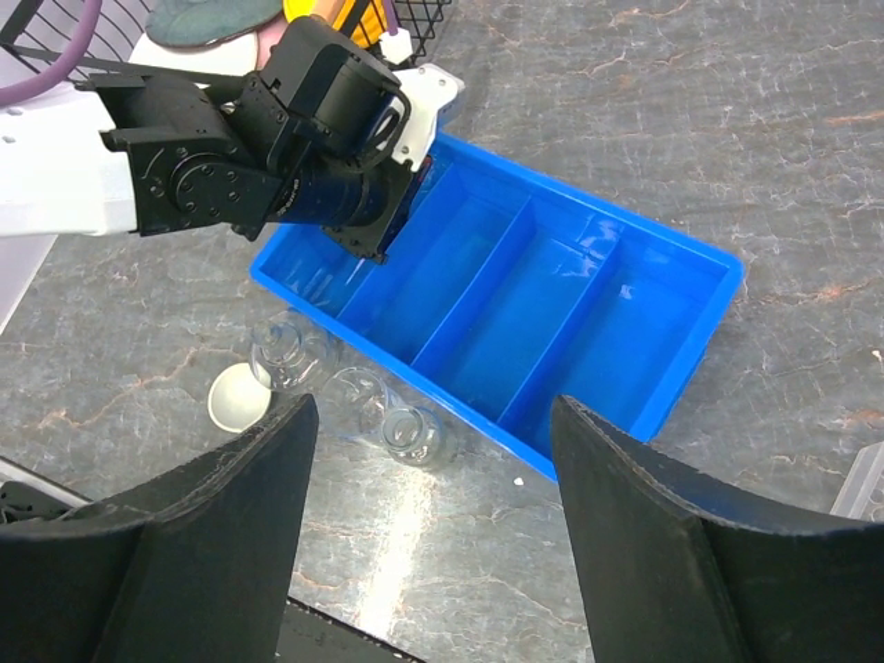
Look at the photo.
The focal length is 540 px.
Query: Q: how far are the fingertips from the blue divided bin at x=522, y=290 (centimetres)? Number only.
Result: 35.1
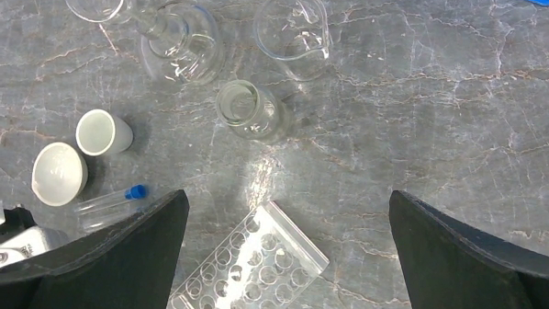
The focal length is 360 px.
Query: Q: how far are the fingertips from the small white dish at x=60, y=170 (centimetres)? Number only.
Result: 33.2
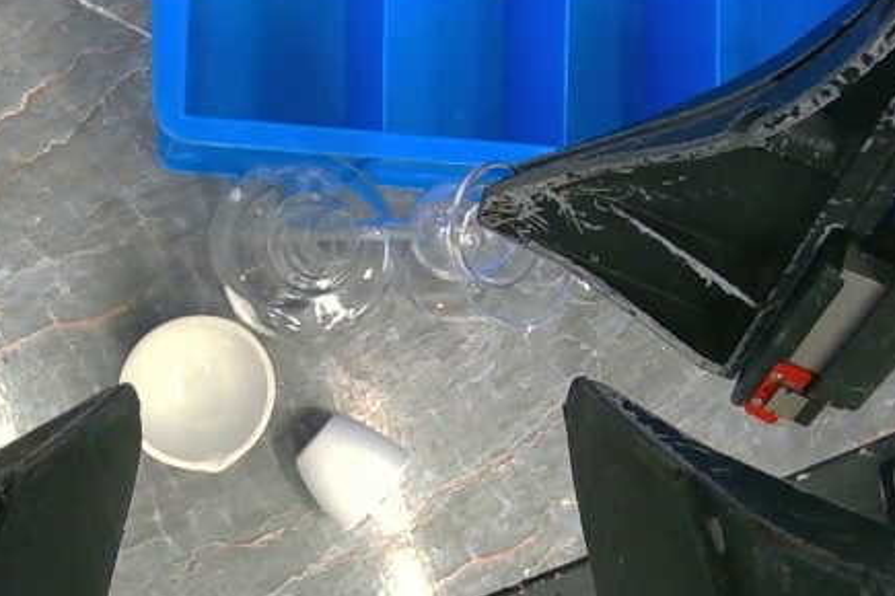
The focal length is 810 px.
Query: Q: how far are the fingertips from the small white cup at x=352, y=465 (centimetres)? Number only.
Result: 20.2
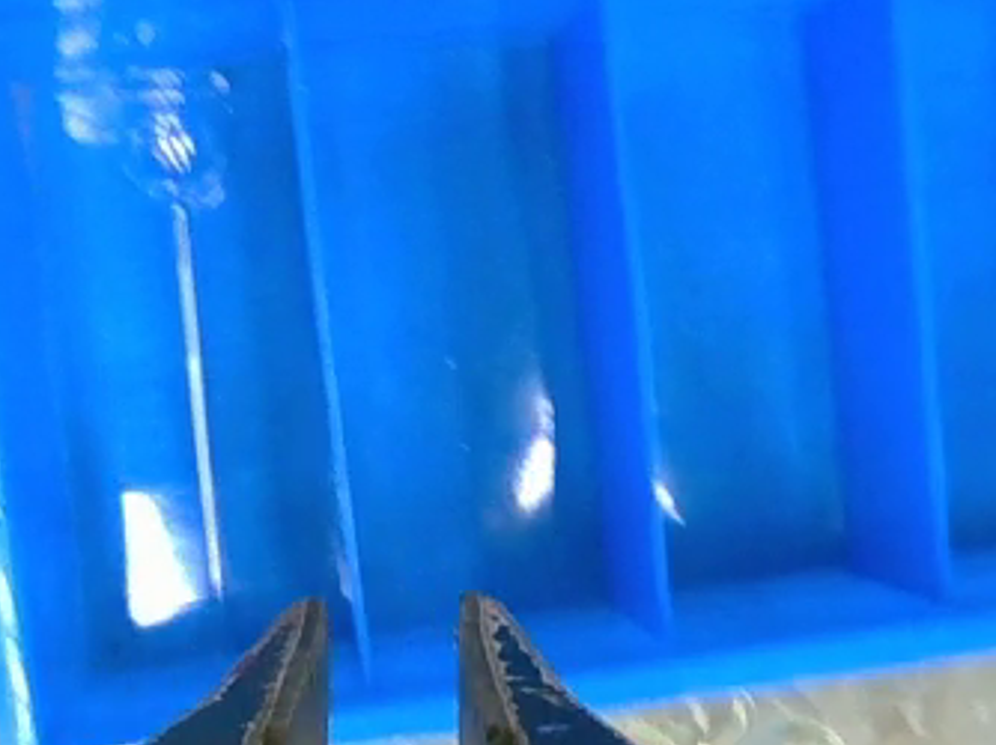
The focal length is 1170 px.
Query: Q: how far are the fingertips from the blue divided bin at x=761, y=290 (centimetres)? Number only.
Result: 26.4
